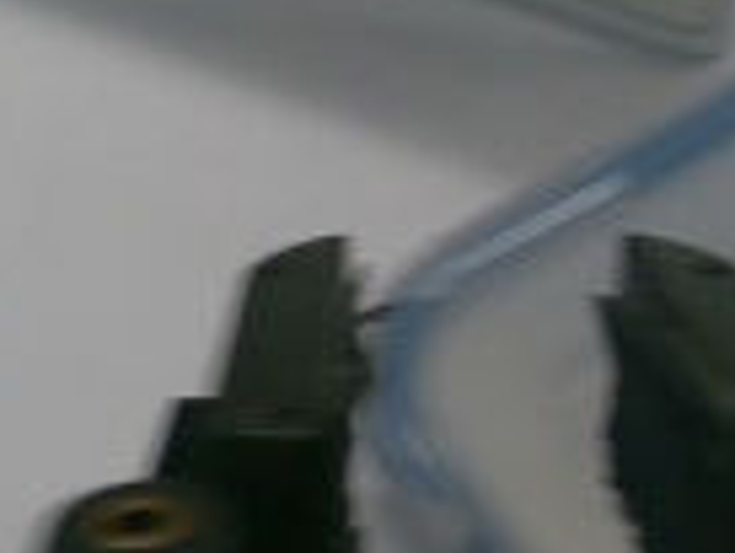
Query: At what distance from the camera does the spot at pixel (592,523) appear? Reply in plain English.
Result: Its depth is about 0.172 meters.
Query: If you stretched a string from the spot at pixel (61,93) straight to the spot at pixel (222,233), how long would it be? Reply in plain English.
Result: It comes to 0.048 meters.
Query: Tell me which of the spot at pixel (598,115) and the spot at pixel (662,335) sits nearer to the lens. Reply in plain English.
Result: The closer one is the spot at pixel (662,335).
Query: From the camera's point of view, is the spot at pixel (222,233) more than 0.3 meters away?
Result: no
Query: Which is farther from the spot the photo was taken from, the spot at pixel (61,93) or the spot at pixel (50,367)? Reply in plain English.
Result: the spot at pixel (61,93)
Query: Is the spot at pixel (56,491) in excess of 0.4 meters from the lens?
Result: no
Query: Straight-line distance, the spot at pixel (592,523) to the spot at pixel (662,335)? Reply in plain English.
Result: They're about 0.091 meters apart.
